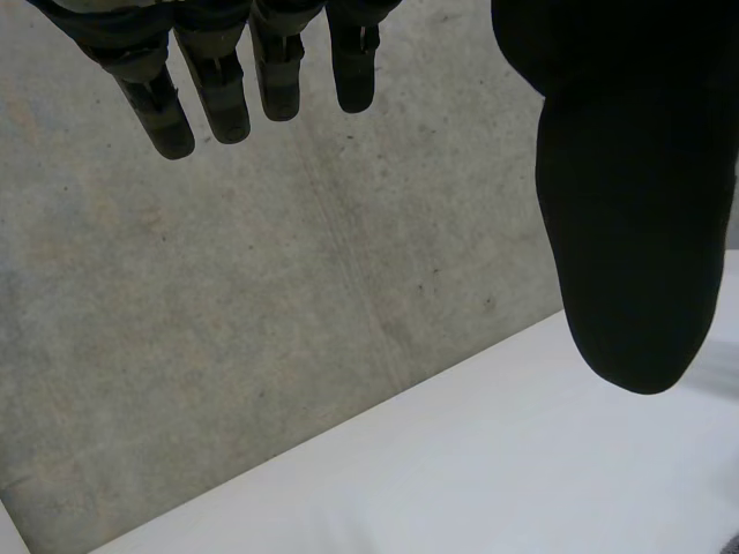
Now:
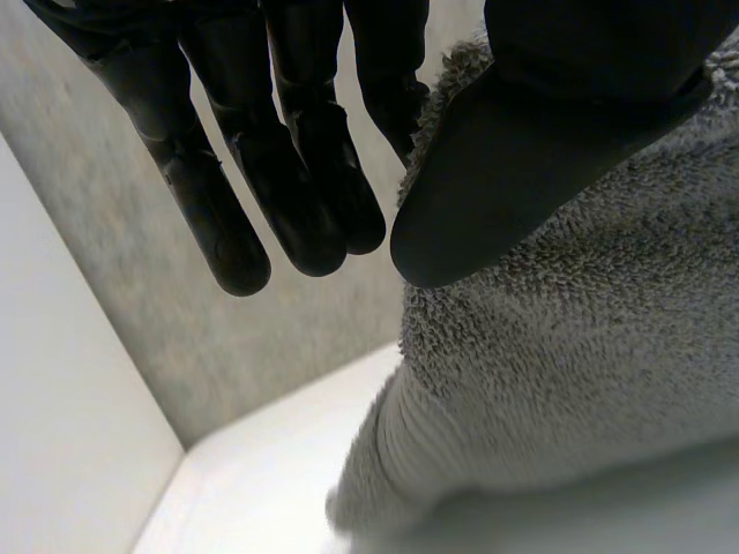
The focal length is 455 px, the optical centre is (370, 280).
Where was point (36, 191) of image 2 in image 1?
out of view
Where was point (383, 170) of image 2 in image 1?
[297, 268]
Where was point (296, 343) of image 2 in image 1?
[192, 447]
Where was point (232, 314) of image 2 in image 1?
[120, 417]
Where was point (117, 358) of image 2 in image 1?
out of view
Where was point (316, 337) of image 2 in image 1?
[216, 441]
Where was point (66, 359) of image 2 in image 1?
out of view
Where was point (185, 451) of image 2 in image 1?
out of view
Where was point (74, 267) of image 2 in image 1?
out of view
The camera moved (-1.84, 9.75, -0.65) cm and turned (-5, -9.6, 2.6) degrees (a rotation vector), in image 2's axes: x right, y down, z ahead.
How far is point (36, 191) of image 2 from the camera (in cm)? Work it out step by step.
Same point in image 1: out of view, so can't triangulate
Estimated depth ≈ 66.3 cm
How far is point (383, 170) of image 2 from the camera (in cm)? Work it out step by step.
Same point in image 1: (297, 268)
Lens distortion: small
Without the rotation = (297, 268) rotated by (5, 9.6, -2.6) degrees = (372, 230)
Shift in y = 230 - 170 = 60 px
Pixels from centre = 230 - 280 = -50 px
Depth = (focal length × move down - pixels from centre × move ahead) / shift = (455 × 9.75 - (-50) × (-0.65)) / 60 = (4436.25 - 32.5) / 60 = 4403.75 / 60 = 73.4 cm
